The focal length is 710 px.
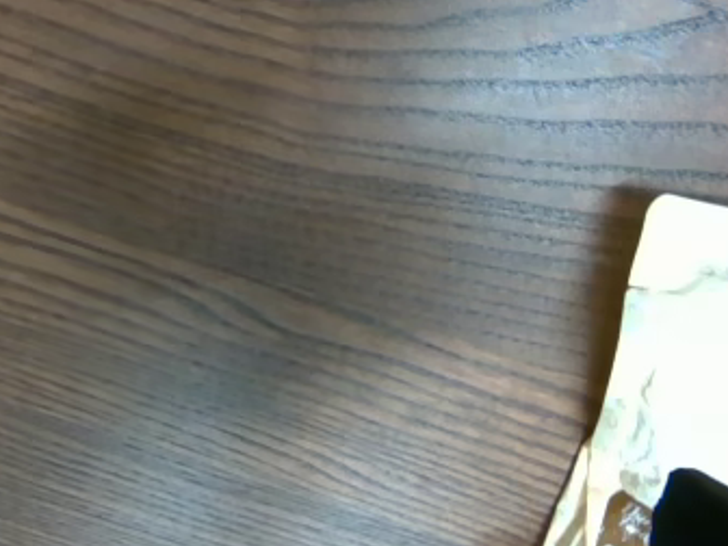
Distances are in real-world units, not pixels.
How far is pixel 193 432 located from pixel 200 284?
55mm

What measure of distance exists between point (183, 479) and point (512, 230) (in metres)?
0.15

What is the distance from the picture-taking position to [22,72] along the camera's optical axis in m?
0.21

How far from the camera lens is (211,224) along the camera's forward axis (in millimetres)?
229

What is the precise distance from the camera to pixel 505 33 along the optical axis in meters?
0.21

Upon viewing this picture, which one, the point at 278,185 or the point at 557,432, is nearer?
the point at 278,185

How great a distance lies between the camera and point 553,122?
22.1 centimetres

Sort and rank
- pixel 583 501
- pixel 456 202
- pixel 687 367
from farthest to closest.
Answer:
pixel 583 501
pixel 456 202
pixel 687 367

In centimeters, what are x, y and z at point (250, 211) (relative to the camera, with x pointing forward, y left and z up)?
(22.8, 3.8, 2.0)

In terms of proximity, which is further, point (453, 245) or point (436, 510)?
point (436, 510)

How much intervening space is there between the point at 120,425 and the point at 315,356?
2.97 inches

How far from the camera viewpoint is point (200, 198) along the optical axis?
226 mm

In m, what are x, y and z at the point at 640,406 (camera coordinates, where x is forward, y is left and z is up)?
(0.216, -0.081, -0.039)

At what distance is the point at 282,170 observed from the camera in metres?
0.22

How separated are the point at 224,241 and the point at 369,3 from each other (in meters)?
0.09

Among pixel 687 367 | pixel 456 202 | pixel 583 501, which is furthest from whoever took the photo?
pixel 583 501

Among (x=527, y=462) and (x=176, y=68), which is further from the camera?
(x=527, y=462)

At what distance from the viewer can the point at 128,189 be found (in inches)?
8.87

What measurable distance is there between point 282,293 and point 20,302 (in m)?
0.09

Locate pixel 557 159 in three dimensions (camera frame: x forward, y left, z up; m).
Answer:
(0.224, -0.060, 0.036)

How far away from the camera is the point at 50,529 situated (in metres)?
0.26

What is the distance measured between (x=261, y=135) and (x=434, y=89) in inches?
2.20

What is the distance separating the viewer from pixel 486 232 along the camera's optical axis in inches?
9.07
